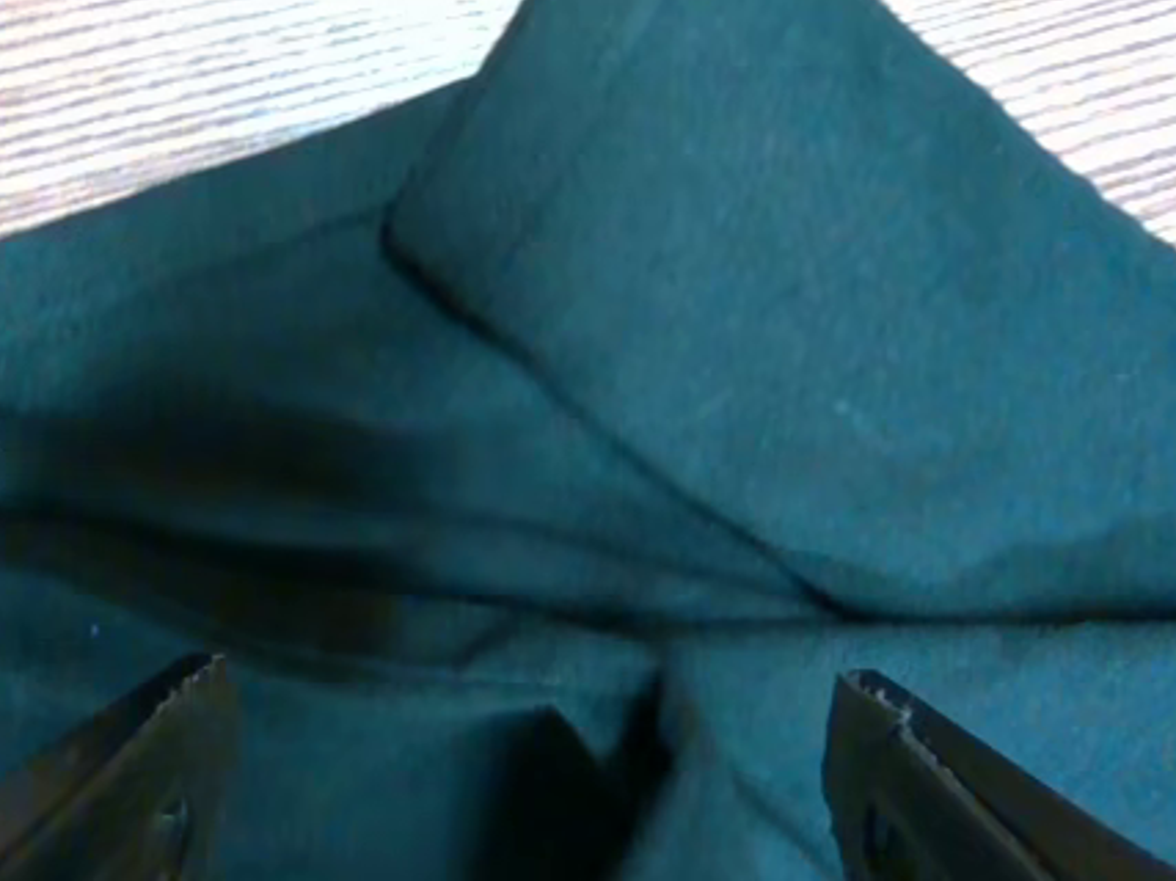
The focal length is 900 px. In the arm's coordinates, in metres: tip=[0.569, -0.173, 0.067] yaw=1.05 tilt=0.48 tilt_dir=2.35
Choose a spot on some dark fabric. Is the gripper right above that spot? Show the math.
Dark fabric: pixel (648, 389)
Spot straight below the gripper: (482, 577)
Error right in the image ≈ 0.029 m
Error up in the image ≈ 0.034 m
Image right, in the arm's axes = (cos(yaw), sin(yaw)) = (cos(1.05), sin(1.05)) = (0.498, 0.867)
Image up, in the arm's axes = (-sin(yaw), cos(yaw)) = (-0.867, 0.498)
Move = error right × image right + error up × image up = 0.029 × (0.498, 0.867) + 0.034 × (-0.867, 0.498) = (-0.015, 0.042) m
Target = tip + move = (0.569, -0.173) + (-0.015, 0.042) = (0.554, -0.131) m
Distance to move = √((-0.015)² + 0.042²) = 0.045 m
Lined up (within 0.02 m)? 0.045 ≥ 0.02, so no
